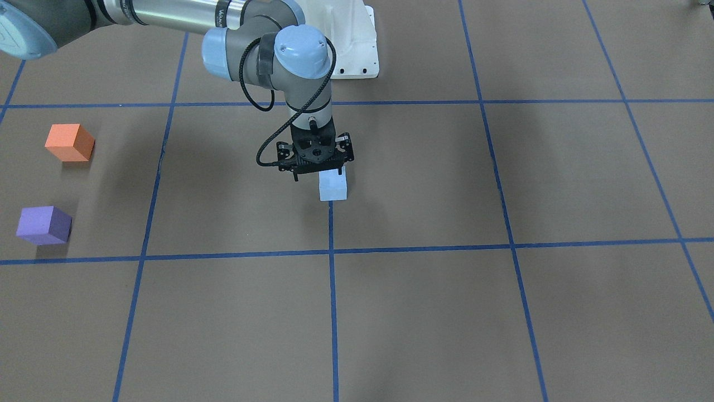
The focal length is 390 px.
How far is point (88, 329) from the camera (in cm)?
75.1
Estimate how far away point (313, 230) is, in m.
0.852
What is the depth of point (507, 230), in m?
0.876
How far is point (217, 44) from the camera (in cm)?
57.2
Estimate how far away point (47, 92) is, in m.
0.967
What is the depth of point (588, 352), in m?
0.774
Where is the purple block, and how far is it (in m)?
(42, 225), 0.764 m
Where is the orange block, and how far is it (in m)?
(69, 143), 0.844 m
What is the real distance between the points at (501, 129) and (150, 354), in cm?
93.7
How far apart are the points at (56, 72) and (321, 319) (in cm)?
93.5
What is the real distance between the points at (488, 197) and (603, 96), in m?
0.490
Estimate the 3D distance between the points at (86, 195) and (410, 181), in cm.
73.3
